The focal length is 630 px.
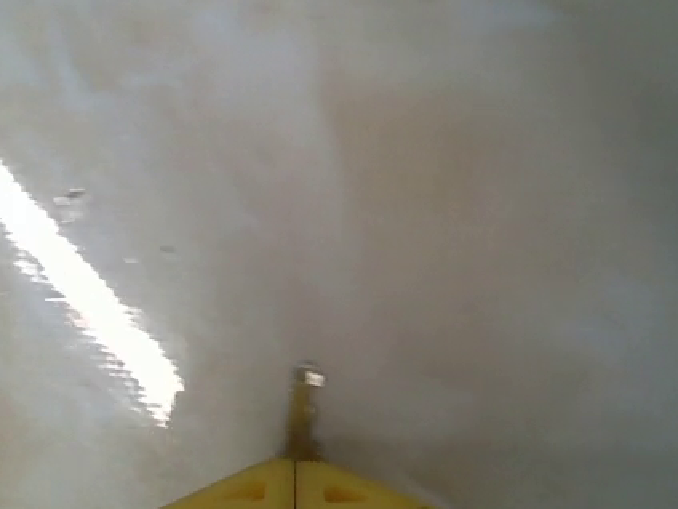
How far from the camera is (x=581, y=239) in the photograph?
0.094 metres

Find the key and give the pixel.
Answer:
(303, 410)

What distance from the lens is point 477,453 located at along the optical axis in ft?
0.321

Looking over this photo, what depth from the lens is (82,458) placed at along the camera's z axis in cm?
9.8

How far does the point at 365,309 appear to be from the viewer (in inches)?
3.76

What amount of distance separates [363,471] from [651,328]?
0.157 ft

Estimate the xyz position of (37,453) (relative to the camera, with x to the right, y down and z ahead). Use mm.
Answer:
(-49, 32, 98)

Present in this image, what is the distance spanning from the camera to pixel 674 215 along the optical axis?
94 mm

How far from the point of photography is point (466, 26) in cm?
9.1

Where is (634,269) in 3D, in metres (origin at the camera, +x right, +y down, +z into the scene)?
(0.043, 0.002, 0.095)

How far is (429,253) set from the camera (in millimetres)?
94

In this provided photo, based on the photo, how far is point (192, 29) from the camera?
9.1cm

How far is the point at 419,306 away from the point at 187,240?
36 millimetres

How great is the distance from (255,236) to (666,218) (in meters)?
0.060

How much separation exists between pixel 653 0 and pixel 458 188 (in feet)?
0.122
